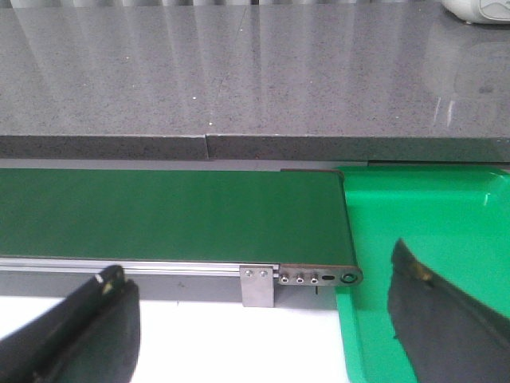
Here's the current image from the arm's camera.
In the pointing direction, the distance still to close between the jaws and the silver rail bracket seen at column 257, row 285 is 0.24 meters.
